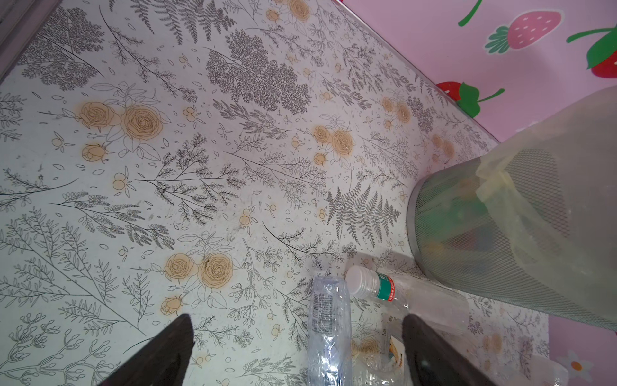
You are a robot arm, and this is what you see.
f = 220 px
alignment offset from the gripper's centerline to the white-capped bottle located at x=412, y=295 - 0.16 m to the right and 0.16 m down
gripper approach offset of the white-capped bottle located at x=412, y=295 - 0.15 m
